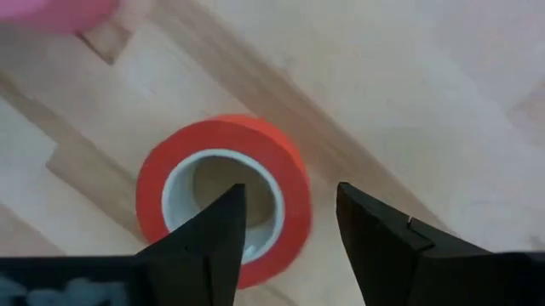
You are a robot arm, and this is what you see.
(1) Suppose the robot wants the pink roll near (83, 16) dead centre in its view. Should it rotate the camera left or right?
Solution: Left
(2) To guard the pink roll near (83, 16) against a sideways collision with the red tape roll near (239, 137), on which side of the pink roll near (83, 16) should a bumper go, left or right?
Solution: Right
